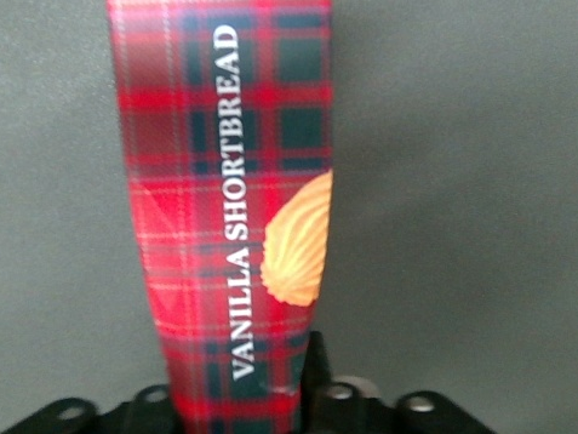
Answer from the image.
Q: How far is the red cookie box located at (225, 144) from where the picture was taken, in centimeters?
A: The depth is 8.6 centimeters.
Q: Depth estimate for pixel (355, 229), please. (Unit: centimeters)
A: 20.1 centimeters.
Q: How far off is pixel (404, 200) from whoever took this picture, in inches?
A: 7.8 inches from the camera.
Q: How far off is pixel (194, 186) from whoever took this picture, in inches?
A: I'd estimate 3.5 inches.
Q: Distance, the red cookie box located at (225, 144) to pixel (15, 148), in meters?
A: approx 0.139 meters
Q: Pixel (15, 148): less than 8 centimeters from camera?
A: No
